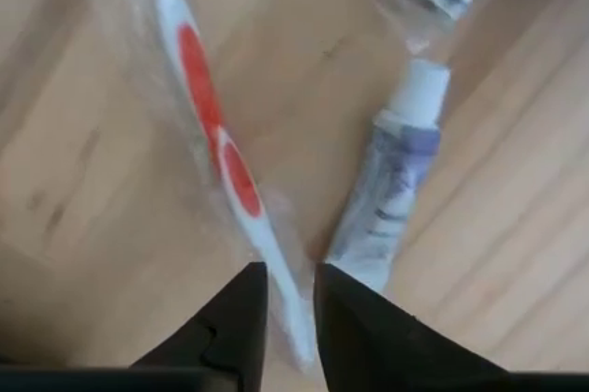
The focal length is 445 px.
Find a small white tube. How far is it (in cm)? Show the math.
Position in the image: (385, 188)
Endpoints: (364, 162), (420, 183)
Size in pixels = sqrt((420 - 364)**2 + (183 - 162)**2) = 60 px
Real size ~ 2.4 cm
Distance from the camera = focal length * real size / size in pixels = 445 * 2.4 / 60 = 17.8 cm
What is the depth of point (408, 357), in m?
0.062
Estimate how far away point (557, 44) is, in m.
0.181
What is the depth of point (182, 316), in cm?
19.4
